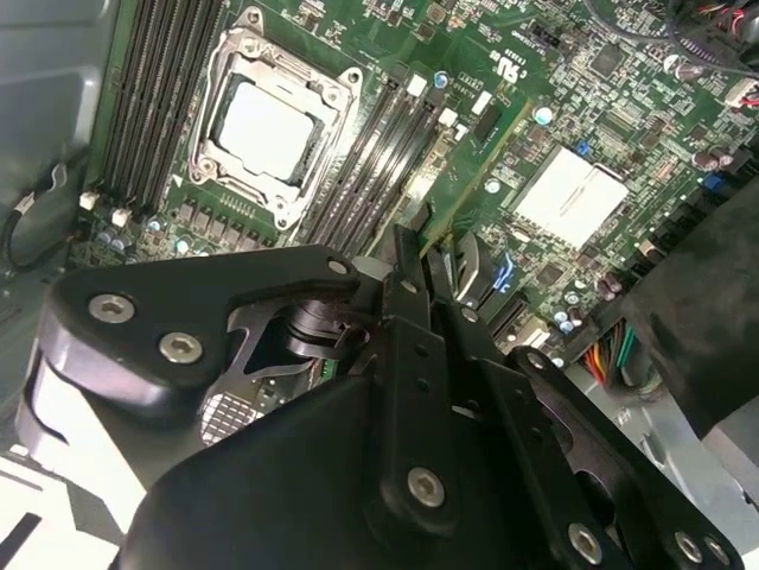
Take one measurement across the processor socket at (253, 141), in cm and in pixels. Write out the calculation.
Real size ≈ 8.3 cm
Opposite edges: (229, 188), (298, 58)
Size in the image = sqrt((298 - 229)^2 + (188 - 58)^2) = 147 px
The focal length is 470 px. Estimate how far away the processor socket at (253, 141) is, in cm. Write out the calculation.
Depth = focal length * real size / size in the image = 470 * 8.3 / 147 = 26.5 cm
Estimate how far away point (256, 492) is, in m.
0.060
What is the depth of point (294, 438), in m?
0.070
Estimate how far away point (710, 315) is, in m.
0.202
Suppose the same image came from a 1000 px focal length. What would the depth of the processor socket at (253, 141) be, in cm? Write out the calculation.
Depth = focal length * real size / size in the image = 1000 * 8.3 / 147 = 56.5 cm
